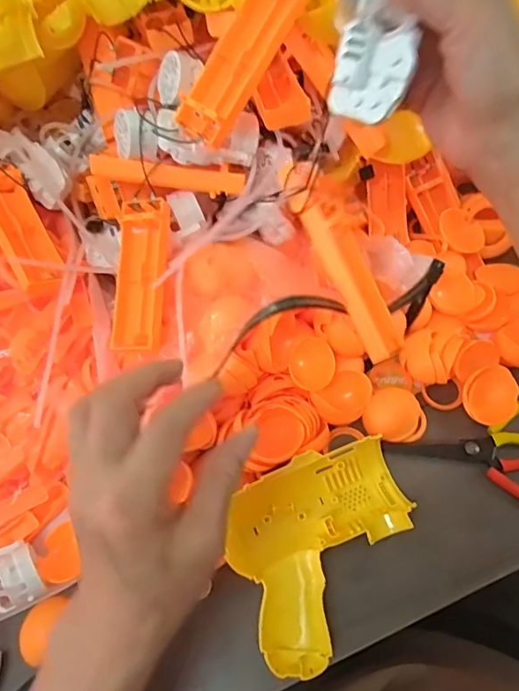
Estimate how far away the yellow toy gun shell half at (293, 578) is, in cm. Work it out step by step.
Endpoints: (308, 452), (308, 680)
True size ~ 15.4 cm
Size in pixels = 680 - 452 = 228 px
Focal length ~ 510 px
Depth = focal length * true size / size in pixels = 510 * 15.4 / 228 = 34.4 cm
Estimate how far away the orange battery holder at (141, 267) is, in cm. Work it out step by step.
Endpoints: (147, 201), (136, 352)
True size ~ 11.0 cm
Size in pixels = sqrt((147 - 136)**2 + (352 - 201)**2) = 151 px
Depth = focal length * true size / size in pixels = 510 * 11.0 / 151 = 37.2 cm
